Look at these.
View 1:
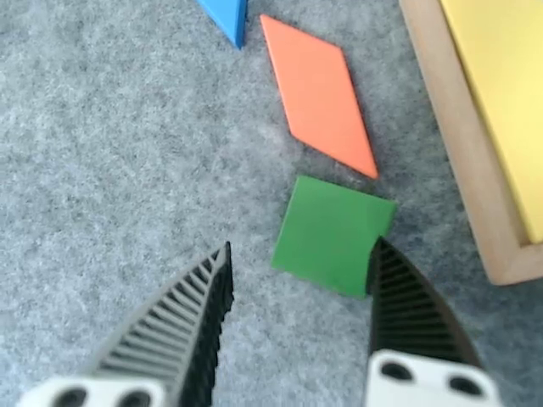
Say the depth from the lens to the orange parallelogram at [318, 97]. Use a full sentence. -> The orange parallelogram at [318, 97] has a depth from the camera of 138 mm.
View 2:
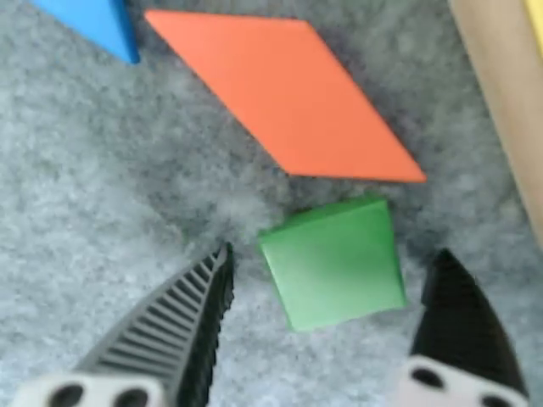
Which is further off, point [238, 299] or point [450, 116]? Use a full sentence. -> Comparing how far point [238, 299] and point [450, 116] are from the camera, the farther is point [238, 299].
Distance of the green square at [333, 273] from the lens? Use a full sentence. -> The range from the camera to the green square at [333, 273] is 103 mm.
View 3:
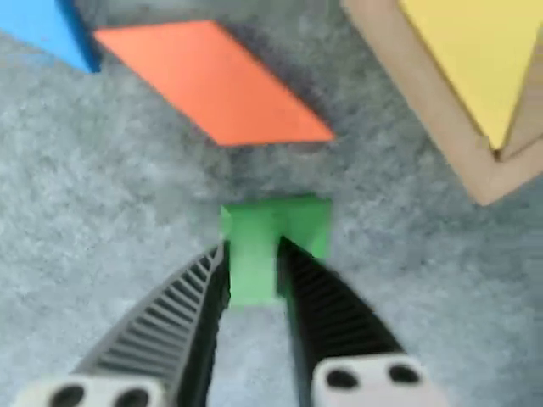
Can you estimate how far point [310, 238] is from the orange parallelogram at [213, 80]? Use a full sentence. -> Point [310, 238] lies at a distance from the orange parallelogram at [213, 80] of about 58 mm.
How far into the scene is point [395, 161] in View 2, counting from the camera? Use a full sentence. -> In camera coordinates, point [395, 161] in View 2 has a depth of 93 mm.
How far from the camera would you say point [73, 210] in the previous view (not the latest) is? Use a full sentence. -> The estimated depth of point [73, 210] in the previous view (not the latest) from the camera is 108 mm.
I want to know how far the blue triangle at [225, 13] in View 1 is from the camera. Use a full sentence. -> The distance between the lens and the blue triangle at [225, 13] in View 1 is 149 mm.
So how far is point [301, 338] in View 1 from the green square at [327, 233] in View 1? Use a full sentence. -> Measured point to point, point [301, 338] in View 1 and the green square at [327, 233] in View 1 are 43 mm apart.
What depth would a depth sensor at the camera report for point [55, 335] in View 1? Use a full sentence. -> The camera depth at point [55, 335] in View 1 is 175 mm.
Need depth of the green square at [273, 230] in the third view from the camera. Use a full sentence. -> The depth of the green square at [273, 230] in the third view is 124 mm.
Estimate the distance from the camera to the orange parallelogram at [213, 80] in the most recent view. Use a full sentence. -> The range from the camera to the orange parallelogram at [213, 80] in the most recent view is 110 mm.
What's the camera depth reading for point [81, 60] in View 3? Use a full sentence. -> Point [81, 60] in View 3 appears at a camera distance of 112 mm.
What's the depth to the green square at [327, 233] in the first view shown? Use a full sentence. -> Relative to the camera, the green square at [327, 233] in the first view shown sits at a depth of 135 mm.
